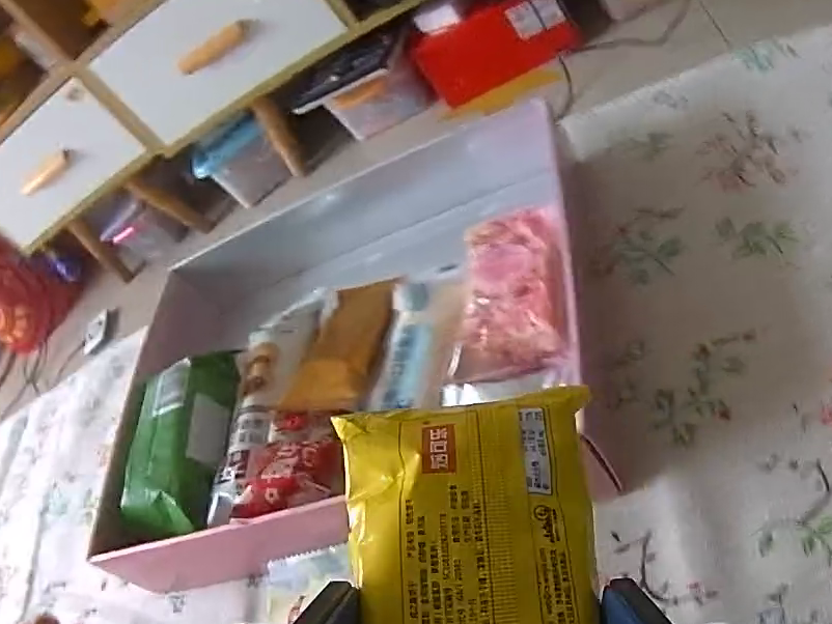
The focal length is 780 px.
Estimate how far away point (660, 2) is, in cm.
98.1
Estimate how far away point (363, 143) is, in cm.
116.7
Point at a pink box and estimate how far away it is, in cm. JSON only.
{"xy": [396, 217], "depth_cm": 40.7}
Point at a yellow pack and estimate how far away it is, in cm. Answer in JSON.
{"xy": [471, 526], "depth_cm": 12.9}
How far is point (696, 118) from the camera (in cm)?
35.5
